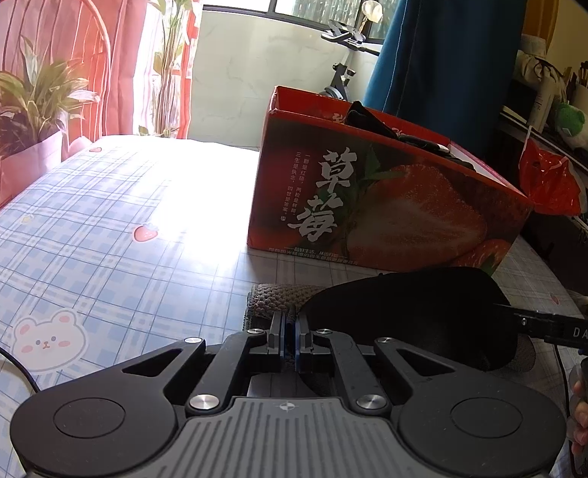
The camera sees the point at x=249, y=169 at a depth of 42.3 centimeters.
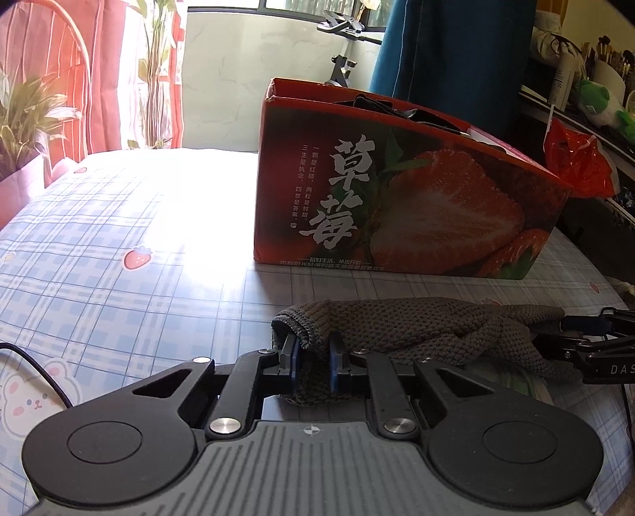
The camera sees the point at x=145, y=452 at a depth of 4.5 centimeters.
